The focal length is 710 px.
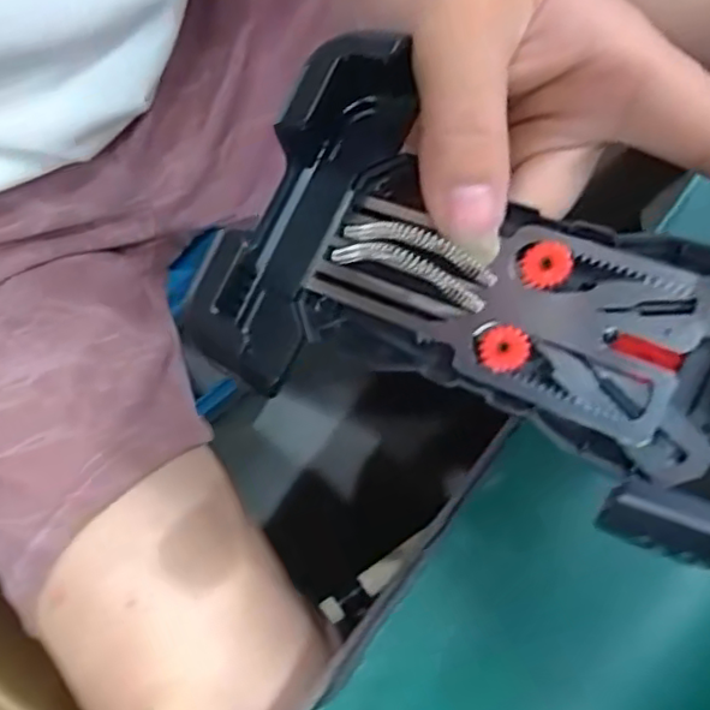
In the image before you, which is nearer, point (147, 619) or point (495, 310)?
point (495, 310)

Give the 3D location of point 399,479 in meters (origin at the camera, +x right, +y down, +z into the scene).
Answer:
(0.055, 0.176, 0.976)

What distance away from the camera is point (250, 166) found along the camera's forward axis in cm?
44.1

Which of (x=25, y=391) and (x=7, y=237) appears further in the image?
(x=7, y=237)

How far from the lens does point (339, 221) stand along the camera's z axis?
208 mm

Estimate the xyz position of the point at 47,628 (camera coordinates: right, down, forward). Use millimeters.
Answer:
(-131, 117, 276)

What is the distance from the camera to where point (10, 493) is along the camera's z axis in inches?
11.34

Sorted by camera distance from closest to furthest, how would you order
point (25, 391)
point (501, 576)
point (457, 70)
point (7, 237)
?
point (457, 70), point (501, 576), point (25, 391), point (7, 237)

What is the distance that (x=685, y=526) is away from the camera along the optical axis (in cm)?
14.2

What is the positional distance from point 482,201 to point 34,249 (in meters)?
0.268

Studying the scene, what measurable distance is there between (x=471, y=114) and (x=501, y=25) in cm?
2.6

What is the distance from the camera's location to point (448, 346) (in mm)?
191

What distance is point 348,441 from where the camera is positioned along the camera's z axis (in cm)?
101.0

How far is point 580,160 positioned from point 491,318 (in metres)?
0.054

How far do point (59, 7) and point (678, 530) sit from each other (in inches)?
12.19

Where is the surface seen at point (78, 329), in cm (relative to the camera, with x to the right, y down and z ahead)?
(-14.2, -1.2, 34.5)

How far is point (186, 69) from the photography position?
42.0 cm

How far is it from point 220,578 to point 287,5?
306 millimetres

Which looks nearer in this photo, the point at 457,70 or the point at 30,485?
the point at 457,70

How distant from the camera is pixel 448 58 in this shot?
7.36 inches

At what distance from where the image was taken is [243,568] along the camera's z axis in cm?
28.3

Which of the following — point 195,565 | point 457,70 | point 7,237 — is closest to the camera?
point 457,70

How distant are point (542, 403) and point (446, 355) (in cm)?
2.7
